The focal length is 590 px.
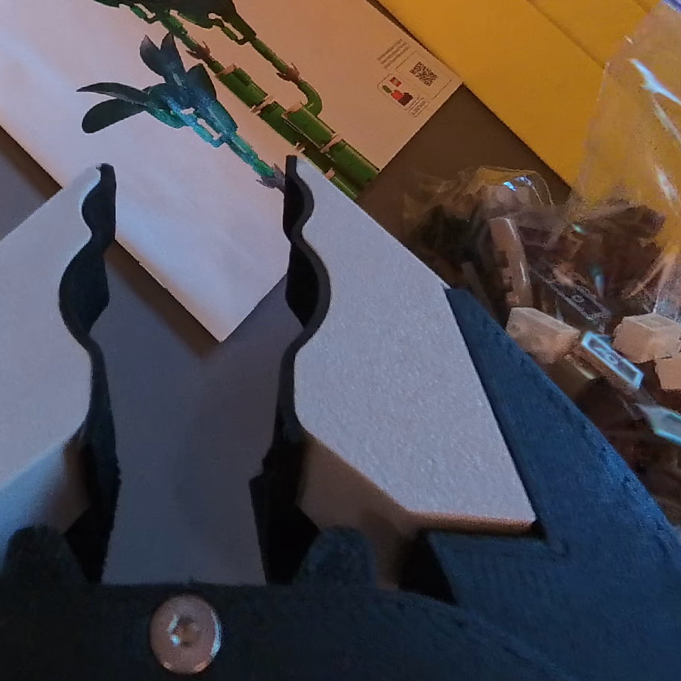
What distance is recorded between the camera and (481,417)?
0.082 metres

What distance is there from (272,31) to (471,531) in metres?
0.236

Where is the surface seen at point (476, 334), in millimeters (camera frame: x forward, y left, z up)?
(93, -18, 2)

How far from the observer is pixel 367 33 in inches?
10.76

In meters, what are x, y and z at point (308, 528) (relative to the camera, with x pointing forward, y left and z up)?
(0.177, 0.011, -0.049)

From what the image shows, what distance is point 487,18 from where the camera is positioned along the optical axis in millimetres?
263

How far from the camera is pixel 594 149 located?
201 millimetres

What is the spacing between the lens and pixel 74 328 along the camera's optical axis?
3.37 inches

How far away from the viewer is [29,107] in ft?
0.564

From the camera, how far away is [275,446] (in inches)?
7.13

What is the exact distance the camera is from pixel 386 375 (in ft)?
0.277

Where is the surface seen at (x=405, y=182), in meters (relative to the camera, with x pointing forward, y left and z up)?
(0.250, -0.026, 0.067)

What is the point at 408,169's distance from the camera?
253mm
